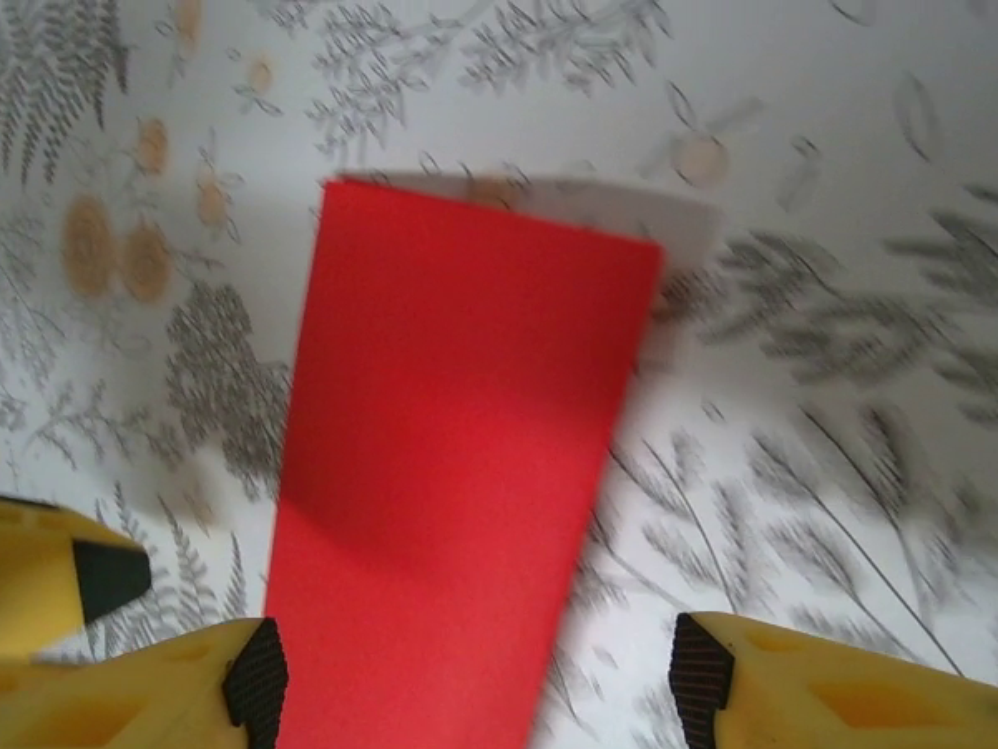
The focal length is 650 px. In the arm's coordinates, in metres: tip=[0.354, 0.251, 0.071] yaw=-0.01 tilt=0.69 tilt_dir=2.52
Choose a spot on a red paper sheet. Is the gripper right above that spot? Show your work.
Red paper sheet: pixel (472, 332)
Where the gripper would land: (621, 547)
Error right in the picture ≈ -0.034 m
Error up in the picture ≈ 0.047 m
Picture right, in the arm's axes = (cos(yaw), sin(yaw)) = (cos(-0.01), sin(-0.01)) = (1.000, -0.010)
Picture up, in the arm's axes = (-sin(yaw), cos(yaw)) = (0.010, 1.000)
Move = error right · picture right + error up · picture up = -0.034 · (1.000, -0.010) + 0.047 · (0.010, 1.000) = (-0.034, 0.047) m
New position = tip + move = (0.354, 0.251) + (-0.034, 0.047) = (0.320, 0.298) m
Distance to move = √((-0.034)² + 0.047²) = 0.058 m
Lined up (within 0.02 m)? 0.058 ≥ 0.02, so no
